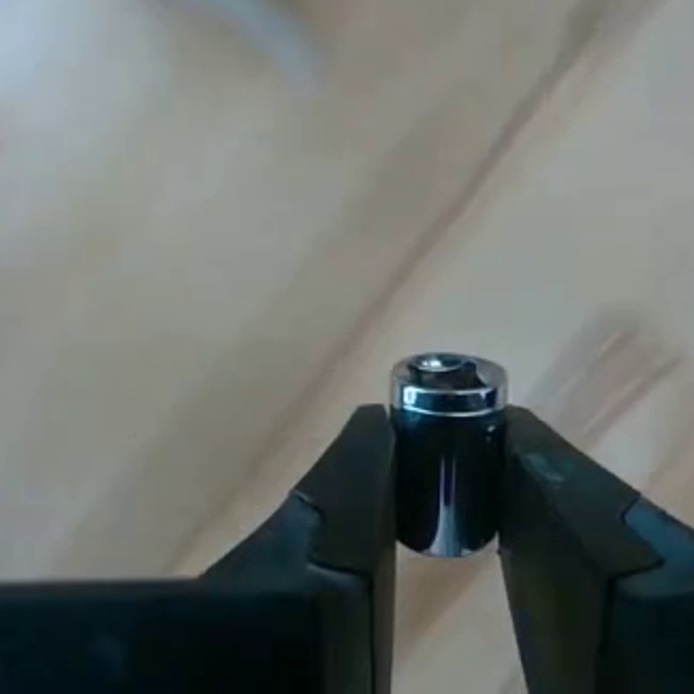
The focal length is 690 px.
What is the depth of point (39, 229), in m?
0.229
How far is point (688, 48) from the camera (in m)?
0.237
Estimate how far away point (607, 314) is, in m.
0.222
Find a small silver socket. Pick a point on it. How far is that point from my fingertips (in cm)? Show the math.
Where the fingertips would meet: pixel (446, 437), depth ≈ 11.0 cm
Small silver socket: pixel (449, 458), depth ≈ 9.2 cm
Ahead = object depth − fingertip depth = 9.2 − 11.0 = -1.8 cm
Right of the fingertips ≈ -0.1 cm
Down from the fingertips ≈ 0.0 cm
Straight-line distance = √(ahead² + right² + down²) = √((-1.8)² + (-0.1)² + 0.0²) = 1.8 cm
